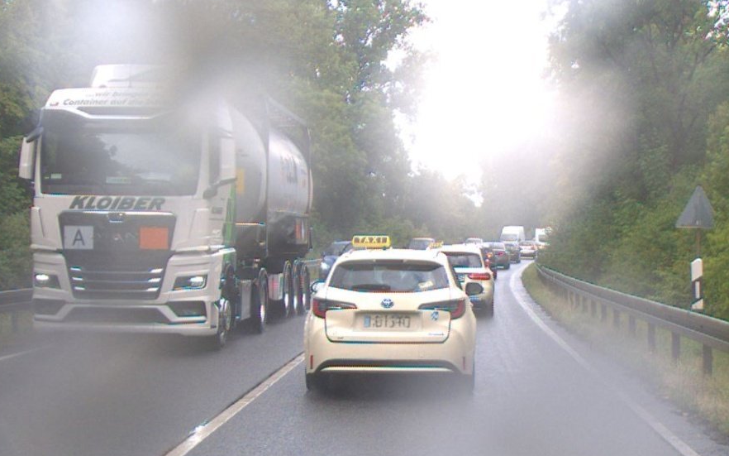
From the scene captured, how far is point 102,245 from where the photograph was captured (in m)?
18.9

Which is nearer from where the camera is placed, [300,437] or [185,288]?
[300,437]

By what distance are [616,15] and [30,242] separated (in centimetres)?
2149

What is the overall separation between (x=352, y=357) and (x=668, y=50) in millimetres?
33927

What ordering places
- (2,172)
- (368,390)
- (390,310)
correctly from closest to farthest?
(390,310) → (368,390) → (2,172)

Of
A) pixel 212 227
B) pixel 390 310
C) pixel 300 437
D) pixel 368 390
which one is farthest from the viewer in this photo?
pixel 212 227

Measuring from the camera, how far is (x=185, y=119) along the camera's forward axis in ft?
62.5

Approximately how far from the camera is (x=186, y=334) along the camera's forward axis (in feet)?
62.1

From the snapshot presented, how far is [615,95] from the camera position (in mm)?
41450

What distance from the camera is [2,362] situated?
57.4 feet

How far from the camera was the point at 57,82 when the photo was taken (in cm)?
3687

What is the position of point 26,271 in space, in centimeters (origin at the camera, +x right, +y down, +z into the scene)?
(-652, 81, 2626)

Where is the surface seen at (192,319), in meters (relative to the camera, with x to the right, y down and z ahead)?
(-2.39, 1.22, 18.78)

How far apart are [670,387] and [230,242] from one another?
769 cm

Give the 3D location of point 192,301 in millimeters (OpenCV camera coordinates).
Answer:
(-2373, 970, 18674)

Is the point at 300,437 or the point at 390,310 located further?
the point at 390,310

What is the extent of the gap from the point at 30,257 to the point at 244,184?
672cm

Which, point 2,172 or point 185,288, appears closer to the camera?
point 185,288

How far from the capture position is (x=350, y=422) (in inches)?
466

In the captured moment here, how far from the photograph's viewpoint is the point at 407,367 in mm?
12771

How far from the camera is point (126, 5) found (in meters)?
45.5

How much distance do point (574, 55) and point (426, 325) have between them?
32887 millimetres

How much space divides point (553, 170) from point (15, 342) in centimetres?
5983
